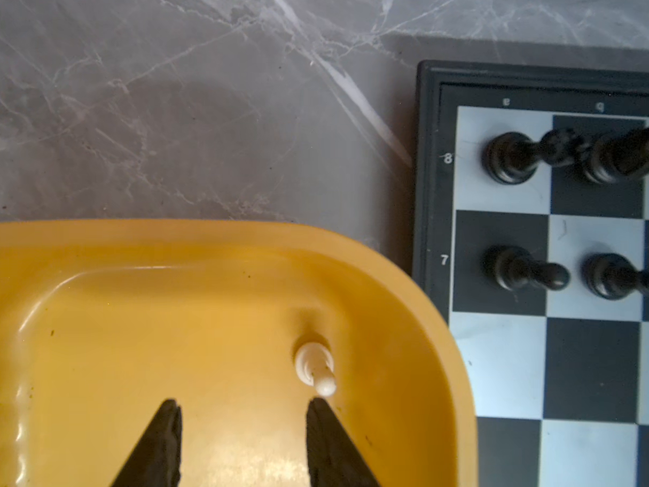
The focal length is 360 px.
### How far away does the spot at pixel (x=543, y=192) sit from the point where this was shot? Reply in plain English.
The z-distance from the camera to the spot at pixel (x=543, y=192) is 154mm.

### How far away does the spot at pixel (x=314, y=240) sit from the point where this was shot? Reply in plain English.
The z-distance from the camera to the spot at pixel (x=314, y=240) is 89mm.

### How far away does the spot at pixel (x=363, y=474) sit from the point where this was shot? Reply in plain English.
The z-distance from the camera to the spot at pixel (x=363, y=474) is 74mm.

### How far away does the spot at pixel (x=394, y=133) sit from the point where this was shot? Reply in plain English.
The z-distance from the camera to the spot at pixel (x=394, y=133) is 161mm.

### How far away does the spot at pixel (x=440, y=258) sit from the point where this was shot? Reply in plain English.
The z-distance from the camera to the spot at pixel (x=440, y=258) is 146mm.

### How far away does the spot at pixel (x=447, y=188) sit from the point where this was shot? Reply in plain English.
The z-distance from the camera to the spot at pixel (x=447, y=188) is 145mm.

